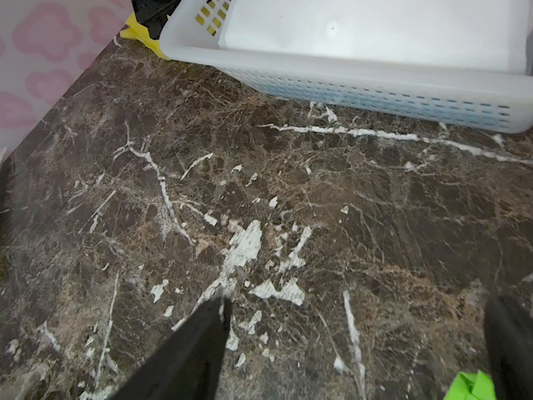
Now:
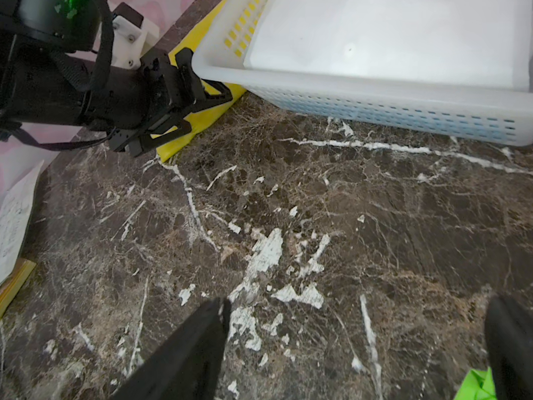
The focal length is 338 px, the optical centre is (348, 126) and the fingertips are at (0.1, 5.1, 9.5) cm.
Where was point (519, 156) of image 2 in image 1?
[512, 144]
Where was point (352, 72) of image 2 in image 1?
[335, 53]
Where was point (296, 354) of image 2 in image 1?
[275, 354]
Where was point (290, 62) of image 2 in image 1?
[268, 42]
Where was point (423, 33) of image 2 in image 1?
[411, 10]
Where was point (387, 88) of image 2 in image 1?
[373, 71]
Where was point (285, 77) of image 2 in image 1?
[264, 58]
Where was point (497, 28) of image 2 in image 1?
[491, 7]
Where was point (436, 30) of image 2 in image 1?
[425, 7]
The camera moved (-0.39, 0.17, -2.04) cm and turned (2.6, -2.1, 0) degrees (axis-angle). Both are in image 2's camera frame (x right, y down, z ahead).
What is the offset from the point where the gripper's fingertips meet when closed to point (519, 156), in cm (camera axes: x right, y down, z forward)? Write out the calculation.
In image 1: (512, 144)
Lens distortion: small
With the camera's turn undone = (512, 144) rotated by (-2.6, 2.1, 0) degrees = (528, 160)
Parallax in x = 528 - 519 = 9 px, too small to triangulate
Depth ~ 27.4 cm
Right of the camera = (x - centre x) * depth / focal length = (519 - 348) * 27.4 / 338 = 13.9 cm
Down from the camera = (y - centre y) * depth / focal length = (156 - 126) * 27.4 / 338 = 2.4 cm
From the fingertips = (right, down, depth) - fingertips = (13.9, 2.4, 27.4) - (0.1, 5.1, 9.5) = (13.8, -2.7, 17.9) cm
Between the fingers? no
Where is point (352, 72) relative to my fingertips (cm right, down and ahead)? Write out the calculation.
In image 1: (335, 53)
Lens distortion: small
With the camera's turn undone = (335, 53) rotated by (-2.6, 2.1, 0) degrees = (347, 69)
Parallax in x = 347 - 352 = -5 px, too small to triangulate
Depth ~ 28.7 cm
Right of the camera ~ 0.3 cm
Down from the camera ~ -4.3 cm
From the fingertips = (right, down, depth) - fingertips = (0.3, -4.3, 28.7) - (0.1, 5.1, 9.5) = (0.2, -9.4, 19.2) cm
Between the fingers? no
